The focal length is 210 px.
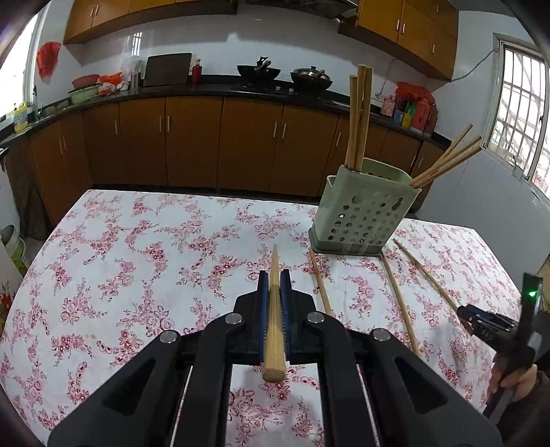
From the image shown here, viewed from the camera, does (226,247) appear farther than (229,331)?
Yes

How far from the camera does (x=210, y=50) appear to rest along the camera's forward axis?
1.255 meters

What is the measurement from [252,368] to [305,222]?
0.255 m

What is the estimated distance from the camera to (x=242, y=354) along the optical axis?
0.213 ft

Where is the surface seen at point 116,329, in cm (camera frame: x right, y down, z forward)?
(-17.3, 11.5, 16.1)

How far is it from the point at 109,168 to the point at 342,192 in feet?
5.680

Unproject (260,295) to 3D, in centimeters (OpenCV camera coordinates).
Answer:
(-0.7, 3.5, 9.9)

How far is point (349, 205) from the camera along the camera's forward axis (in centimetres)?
26.6

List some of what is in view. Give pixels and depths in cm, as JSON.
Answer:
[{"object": "long pale wooden chopstick", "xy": [274, 316], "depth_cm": 9.1}]

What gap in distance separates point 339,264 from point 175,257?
0.236m

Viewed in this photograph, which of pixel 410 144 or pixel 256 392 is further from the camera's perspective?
pixel 410 144

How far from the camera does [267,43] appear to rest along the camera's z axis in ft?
4.196

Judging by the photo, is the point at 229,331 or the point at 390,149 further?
the point at 390,149

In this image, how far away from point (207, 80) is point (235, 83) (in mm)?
247

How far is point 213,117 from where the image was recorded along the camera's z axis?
116.4 centimetres

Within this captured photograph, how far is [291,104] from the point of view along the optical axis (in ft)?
3.821

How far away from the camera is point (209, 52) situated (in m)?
1.265

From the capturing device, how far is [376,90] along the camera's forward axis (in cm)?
156.3
